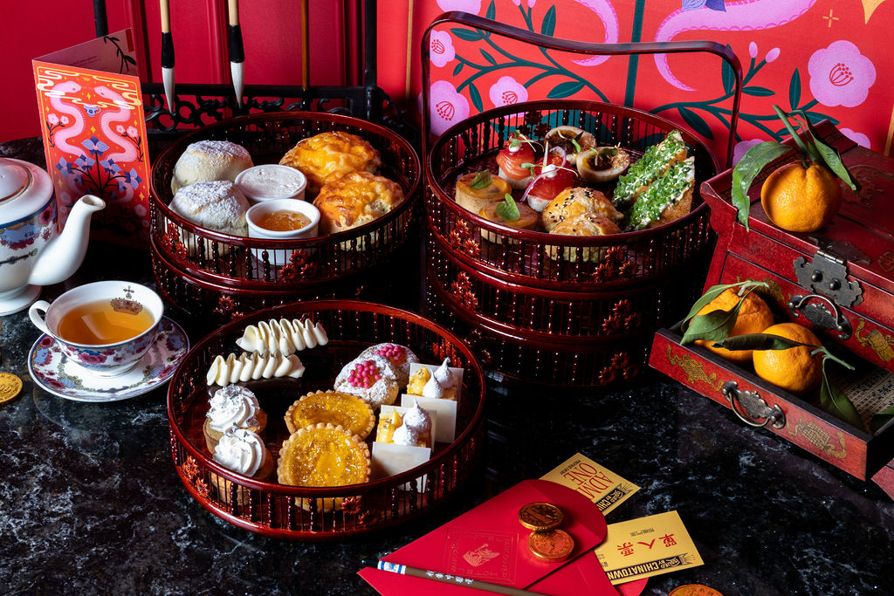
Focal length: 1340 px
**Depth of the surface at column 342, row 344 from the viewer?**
approx. 1.31 metres

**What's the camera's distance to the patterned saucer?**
approx. 1.25 metres

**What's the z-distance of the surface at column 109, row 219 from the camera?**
approx. 1.44 metres

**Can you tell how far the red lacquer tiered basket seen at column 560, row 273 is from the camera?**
approx. 1.20 metres

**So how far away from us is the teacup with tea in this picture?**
approx. 1.28 metres

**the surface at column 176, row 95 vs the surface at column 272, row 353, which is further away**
the surface at column 176, row 95

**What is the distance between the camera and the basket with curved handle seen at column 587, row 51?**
approx. 1.22 metres

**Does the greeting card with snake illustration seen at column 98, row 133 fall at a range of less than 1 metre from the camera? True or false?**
false

